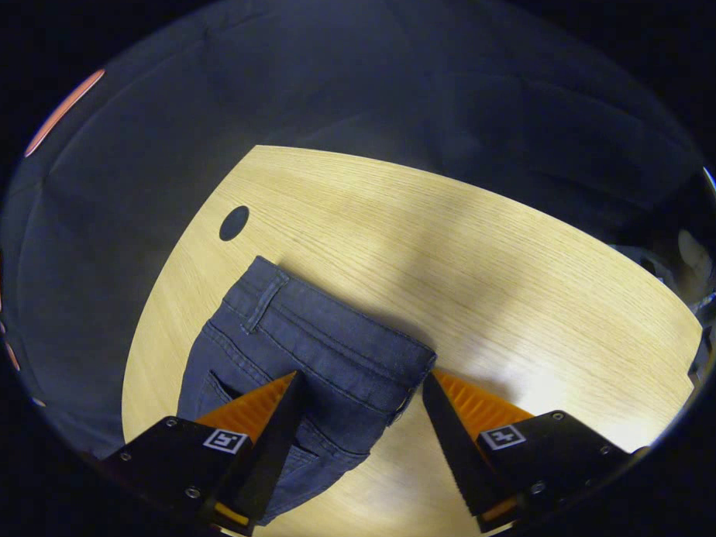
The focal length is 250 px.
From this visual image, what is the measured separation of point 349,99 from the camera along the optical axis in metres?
0.392

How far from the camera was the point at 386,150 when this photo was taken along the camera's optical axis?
0.522 meters

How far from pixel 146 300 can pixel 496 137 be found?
879 mm

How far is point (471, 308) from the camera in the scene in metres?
0.127

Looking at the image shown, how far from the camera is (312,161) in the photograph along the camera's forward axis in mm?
262

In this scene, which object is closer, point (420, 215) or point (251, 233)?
point (420, 215)

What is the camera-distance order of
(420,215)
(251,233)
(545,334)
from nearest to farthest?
(545,334)
(420,215)
(251,233)

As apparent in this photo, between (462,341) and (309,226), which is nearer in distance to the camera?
(462,341)

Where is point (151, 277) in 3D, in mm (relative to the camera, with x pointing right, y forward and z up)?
(-389, 351, -14)

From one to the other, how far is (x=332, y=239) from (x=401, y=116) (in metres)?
0.446

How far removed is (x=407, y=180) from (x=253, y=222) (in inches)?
6.65

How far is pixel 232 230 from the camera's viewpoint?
26.9 centimetres

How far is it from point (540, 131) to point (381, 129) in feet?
1.257

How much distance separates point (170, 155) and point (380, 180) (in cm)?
36.9

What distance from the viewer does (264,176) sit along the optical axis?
0.979 ft

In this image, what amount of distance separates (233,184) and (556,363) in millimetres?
444

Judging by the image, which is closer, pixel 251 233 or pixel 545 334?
pixel 545 334

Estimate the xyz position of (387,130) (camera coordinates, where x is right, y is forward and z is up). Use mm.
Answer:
(66, 473, 347)

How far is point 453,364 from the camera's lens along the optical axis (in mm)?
117

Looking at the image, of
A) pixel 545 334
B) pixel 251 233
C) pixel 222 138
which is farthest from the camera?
pixel 222 138

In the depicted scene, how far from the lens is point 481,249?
13.9cm

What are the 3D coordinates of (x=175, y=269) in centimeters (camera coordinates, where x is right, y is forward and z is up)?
(-28.3, 31.2, 0.1)

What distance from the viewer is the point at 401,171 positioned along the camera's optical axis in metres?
0.196
